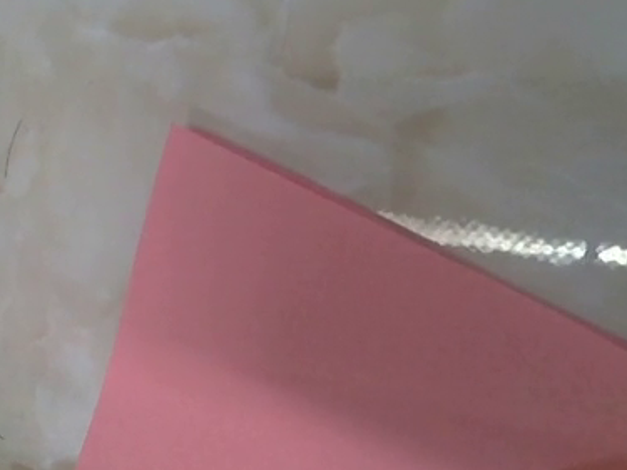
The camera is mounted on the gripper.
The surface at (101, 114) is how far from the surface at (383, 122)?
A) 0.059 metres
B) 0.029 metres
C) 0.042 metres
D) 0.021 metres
A

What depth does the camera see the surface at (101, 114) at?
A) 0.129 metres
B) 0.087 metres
A

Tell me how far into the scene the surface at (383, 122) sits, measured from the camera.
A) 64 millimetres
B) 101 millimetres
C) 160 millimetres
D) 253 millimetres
B

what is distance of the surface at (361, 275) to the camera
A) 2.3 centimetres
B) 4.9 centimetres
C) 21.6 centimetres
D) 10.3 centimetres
D

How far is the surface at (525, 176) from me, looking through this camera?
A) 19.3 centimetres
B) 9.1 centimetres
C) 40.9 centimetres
B

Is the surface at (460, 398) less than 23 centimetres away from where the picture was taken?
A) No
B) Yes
B

